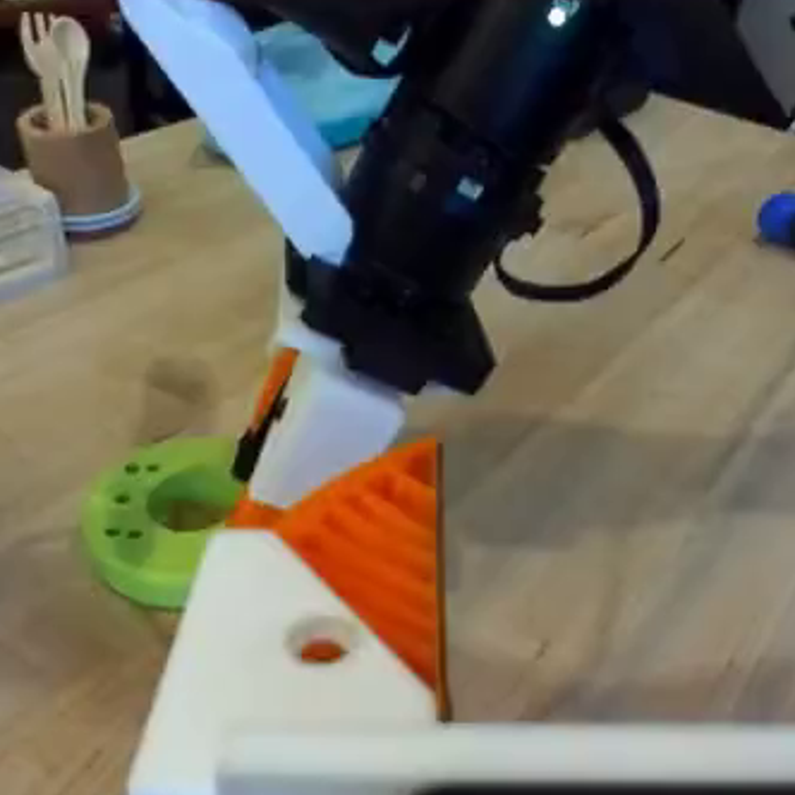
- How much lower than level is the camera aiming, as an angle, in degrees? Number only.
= 37
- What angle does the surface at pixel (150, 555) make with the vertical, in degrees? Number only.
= 86
